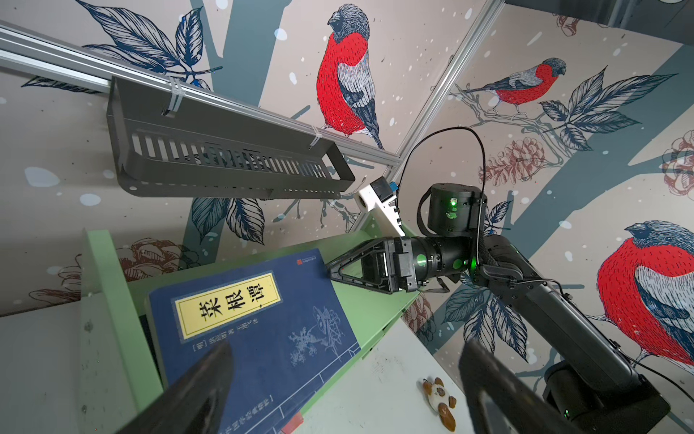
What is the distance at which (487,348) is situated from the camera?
0.766 meters

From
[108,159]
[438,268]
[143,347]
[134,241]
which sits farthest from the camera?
[134,241]

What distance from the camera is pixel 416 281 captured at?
306mm

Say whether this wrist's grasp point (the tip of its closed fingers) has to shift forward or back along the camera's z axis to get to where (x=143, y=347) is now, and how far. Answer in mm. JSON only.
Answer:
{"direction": "forward", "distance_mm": 59}

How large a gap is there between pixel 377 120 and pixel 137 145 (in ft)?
1.947

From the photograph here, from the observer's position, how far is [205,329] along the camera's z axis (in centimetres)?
22.1

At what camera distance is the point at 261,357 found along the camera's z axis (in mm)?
237

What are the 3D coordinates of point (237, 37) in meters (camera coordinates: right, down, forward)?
(-0.178, -0.267, 0.401)

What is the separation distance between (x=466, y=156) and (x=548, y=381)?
0.574m

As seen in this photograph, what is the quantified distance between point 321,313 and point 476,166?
0.685m

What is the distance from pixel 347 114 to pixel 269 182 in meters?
0.356

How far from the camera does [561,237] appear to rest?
64.0 cm

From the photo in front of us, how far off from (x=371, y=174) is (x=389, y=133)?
15.3 cm

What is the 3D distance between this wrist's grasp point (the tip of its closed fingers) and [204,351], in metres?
0.181

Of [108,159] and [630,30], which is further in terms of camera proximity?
[630,30]

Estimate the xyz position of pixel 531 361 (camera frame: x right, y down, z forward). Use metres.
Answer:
(0.529, 0.398, 0.693)

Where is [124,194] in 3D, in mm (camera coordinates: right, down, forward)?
(-387, -28, 427)

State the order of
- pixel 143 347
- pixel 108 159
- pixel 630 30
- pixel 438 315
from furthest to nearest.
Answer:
pixel 438 315 > pixel 630 30 > pixel 108 159 > pixel 143 347

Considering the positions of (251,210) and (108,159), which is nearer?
(108,159)

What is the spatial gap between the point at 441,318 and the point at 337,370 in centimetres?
69.7

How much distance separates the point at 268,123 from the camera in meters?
0.458

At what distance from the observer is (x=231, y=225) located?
0.631 m

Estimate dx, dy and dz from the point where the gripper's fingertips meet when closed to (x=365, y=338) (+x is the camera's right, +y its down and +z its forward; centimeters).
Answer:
(3.0, 12.5, 26.8)

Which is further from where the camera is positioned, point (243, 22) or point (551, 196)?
point (551, 196)

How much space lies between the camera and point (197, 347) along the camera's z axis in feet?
0.692

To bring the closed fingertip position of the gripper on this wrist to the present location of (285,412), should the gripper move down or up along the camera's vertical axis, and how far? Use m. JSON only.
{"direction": "down", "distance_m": 0.122}

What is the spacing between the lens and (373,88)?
66.2 cm
